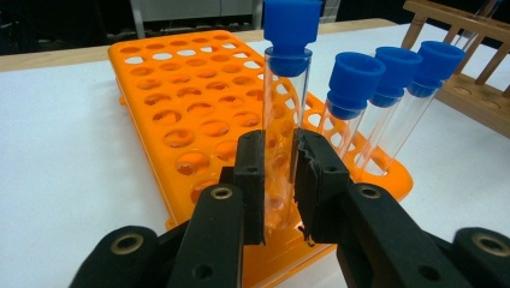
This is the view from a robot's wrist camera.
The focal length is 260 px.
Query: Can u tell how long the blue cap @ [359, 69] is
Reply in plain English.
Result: close to 2.3 centimeters
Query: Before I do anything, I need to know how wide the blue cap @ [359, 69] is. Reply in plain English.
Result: That'd be about 1.4 centimeters.
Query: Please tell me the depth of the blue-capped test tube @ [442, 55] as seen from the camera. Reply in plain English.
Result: The camera is 9.9 centimeters from the blue-capped test tube @ [442, 55].
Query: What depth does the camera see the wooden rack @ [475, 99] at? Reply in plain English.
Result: Looks like 29.0 centimeters.
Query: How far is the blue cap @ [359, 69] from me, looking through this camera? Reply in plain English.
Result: Its depth is about 8.9 centimeters.
